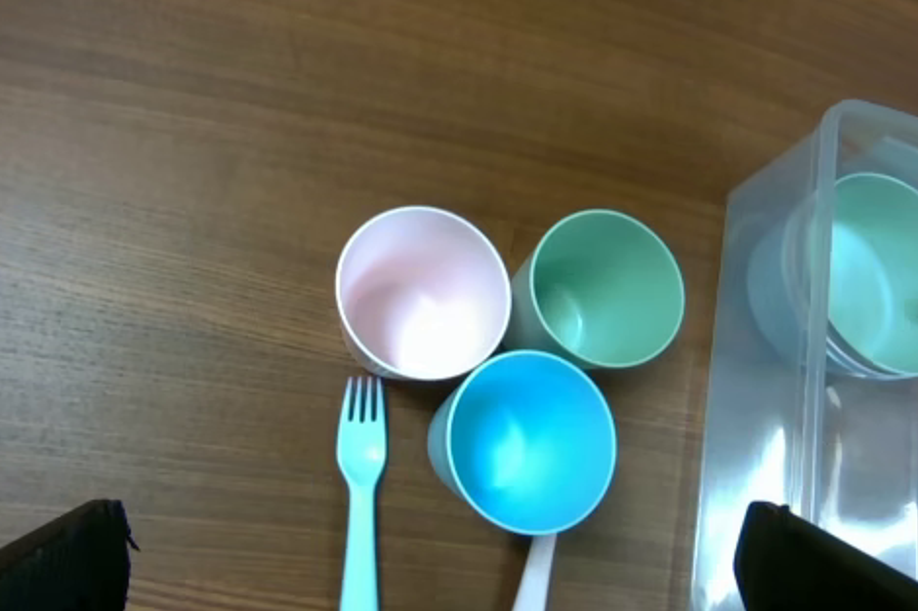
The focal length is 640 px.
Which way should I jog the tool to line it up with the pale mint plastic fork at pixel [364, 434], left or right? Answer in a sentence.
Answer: With the gripper as reference, the pale mint plastic fork at pixel [364, 434] sits to the left.
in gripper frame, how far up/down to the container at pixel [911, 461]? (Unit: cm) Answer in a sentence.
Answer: The up/down offset of the container at pixel [911, 461] from the tool axis, in the gripper's frame, is 19.7 cm down.
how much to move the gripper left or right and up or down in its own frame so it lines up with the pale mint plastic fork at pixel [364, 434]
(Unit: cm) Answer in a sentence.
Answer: To line the gripper up with the pale mint plastic fork at pixel [364, 434] in its own frame, it should move 3.7 cm left and 13.0 cm down.
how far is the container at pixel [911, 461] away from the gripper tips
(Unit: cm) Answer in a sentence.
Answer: The straight-line distance between the gripper tips and the container at pixel [911, 461] is 44.5 cm.
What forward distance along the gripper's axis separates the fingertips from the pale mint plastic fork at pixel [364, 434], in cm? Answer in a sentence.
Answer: The fingertips would come level with the pale mint plastic fork at pixel [364, 434] after a forward move of 19.4 cm.
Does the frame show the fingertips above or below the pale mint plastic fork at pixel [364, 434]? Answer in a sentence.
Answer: In the frame, the fingertips are below the pale mint plastic fork at pixel [364, 434].
